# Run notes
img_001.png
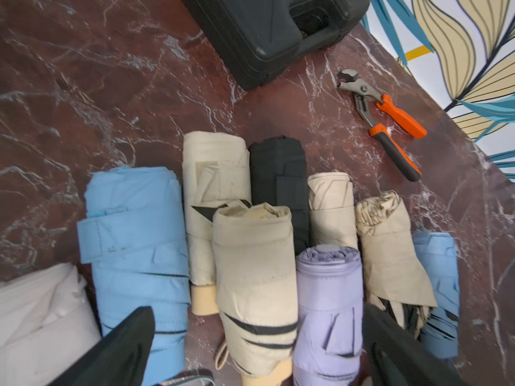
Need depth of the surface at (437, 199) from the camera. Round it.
0.39 metres
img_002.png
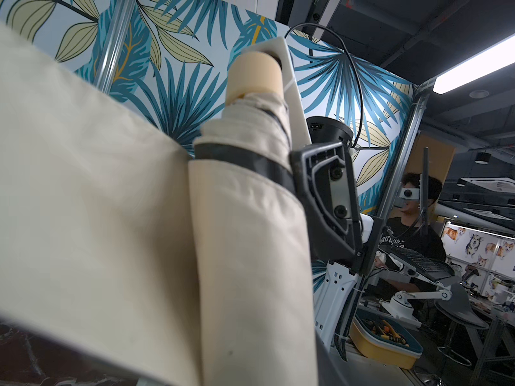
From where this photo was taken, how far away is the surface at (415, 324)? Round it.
1.16 metres
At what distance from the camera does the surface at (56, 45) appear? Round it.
0.54 metres
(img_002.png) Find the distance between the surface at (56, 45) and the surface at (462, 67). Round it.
1.04 metres
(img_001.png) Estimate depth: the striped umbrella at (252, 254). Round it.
0.15 metres
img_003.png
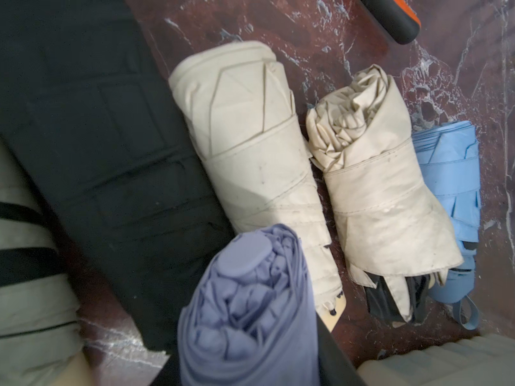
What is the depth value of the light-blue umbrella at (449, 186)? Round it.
0.19 metres
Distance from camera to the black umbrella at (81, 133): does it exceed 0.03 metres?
yes
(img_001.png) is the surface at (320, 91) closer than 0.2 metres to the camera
no
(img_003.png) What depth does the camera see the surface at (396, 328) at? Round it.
0.21 metres
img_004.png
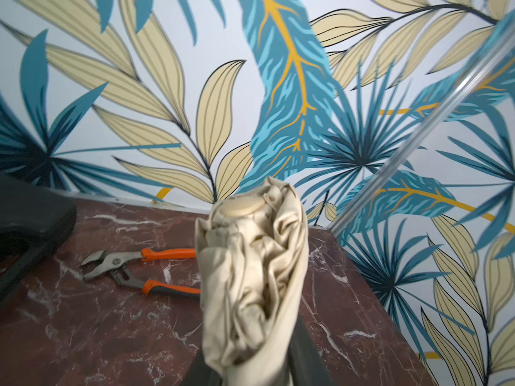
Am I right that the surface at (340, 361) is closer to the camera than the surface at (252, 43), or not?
no
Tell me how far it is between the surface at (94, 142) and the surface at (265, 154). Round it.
0.36 metres
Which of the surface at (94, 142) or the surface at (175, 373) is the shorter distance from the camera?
the surface at (175, 373)
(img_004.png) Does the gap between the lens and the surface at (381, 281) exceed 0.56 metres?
yes
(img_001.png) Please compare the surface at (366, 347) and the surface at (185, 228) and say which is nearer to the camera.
the surface at (366, 347)
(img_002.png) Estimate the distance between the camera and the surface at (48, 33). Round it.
0.51 metres
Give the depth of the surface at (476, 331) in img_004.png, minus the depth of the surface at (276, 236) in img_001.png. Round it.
0.40 metres
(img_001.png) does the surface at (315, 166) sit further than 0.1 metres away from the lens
yes
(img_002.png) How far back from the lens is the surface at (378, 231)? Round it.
0.45 metres
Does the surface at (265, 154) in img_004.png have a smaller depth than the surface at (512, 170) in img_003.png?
no
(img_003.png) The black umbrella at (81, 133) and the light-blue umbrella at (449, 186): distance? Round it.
0.26 metres
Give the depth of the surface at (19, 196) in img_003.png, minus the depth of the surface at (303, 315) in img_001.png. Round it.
-0.10 metres
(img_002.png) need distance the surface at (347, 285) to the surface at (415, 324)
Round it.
1.06 metres
